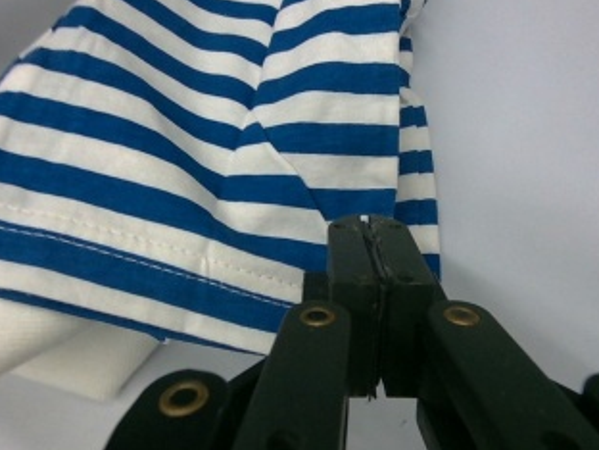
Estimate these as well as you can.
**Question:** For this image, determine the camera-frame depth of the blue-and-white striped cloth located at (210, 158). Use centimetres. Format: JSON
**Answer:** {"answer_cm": 13.4}

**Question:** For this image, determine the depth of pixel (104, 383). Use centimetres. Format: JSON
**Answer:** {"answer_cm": 13.2}

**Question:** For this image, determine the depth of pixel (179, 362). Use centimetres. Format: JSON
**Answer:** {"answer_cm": 12.2}

